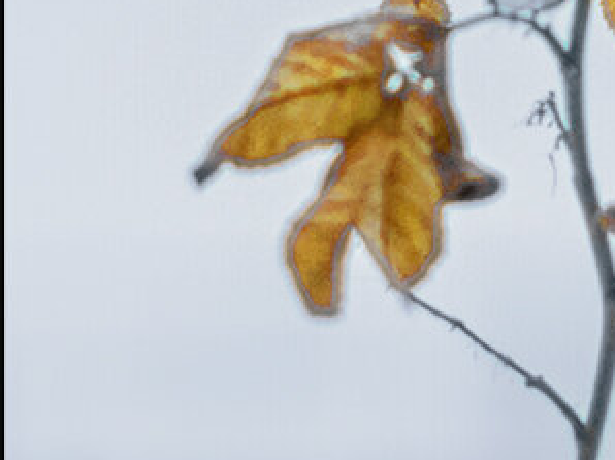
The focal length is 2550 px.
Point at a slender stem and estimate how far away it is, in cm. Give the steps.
Pixel: (504, 359)
Edges: (405, 289), (583, 423)
Size in pixels = sqrt((583 - 405)^2 + (423 - 289)^2) = 223 px
Physical size: about 4.8 cm
Depth = focal length * physical size / size in pixels = 2550 * 4.8 / 223 = 54.9 cm
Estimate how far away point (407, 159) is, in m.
0.52
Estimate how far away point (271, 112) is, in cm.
51.6
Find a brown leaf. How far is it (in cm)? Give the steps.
Pixel: (374, 139)
Edges: (335, 308), (349, 23)
Size in pixels = sqrt((349 - 335)^2 + (308 - 23)^2) = 285 px
Physical size: about 5.8 cm
Depth = focal length * physical size / size in pixels = 2550 * 5.8 / 285 = 51.9 cm
